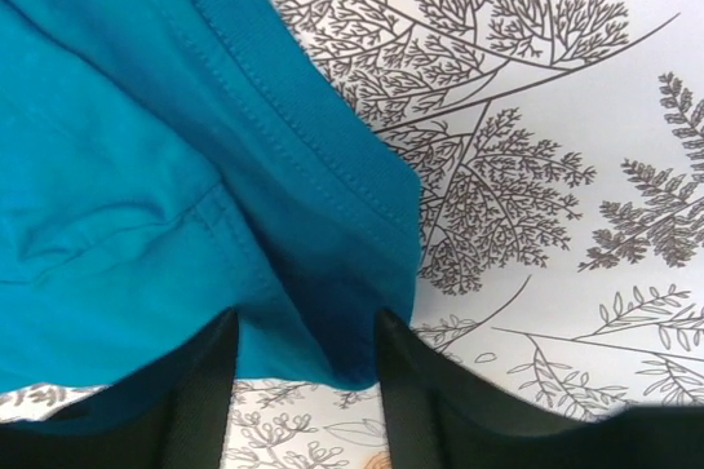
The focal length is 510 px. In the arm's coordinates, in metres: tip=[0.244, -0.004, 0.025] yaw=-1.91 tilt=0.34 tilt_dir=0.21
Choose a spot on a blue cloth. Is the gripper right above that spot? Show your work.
Blue cloth: pixel (131, 162)
Spot straight below the gripper: (305, 317)
Offset right in the picture ≈ -0.047 m
Offset up in the picture ≈ 0.044 m
Picture right, in the arm's axes = (cos(yaw), sin(yaw)) = (cos(-1.91), sin(-1.91)) = (-0.333, -0.943)
Picture up, in the arm's axes = (-sin(yaw), cos(yaw)) = (0.943, -0.333)
Move = offset right × picture right + offset up × picture up = -0.047 × (-0.333, -0.943) + 0.044 × (0.943, -0.333) = (0.057, 0.030) m
Target = tip + move = (0.244, -0.004) + (0.057, 0.030) = (0.301, 0.026) m
Length of the move = √(0.057² + 0.030²) = 0.064 m
Lined up (within 0.02 m)? 0.064 ≥ 0.02, so no
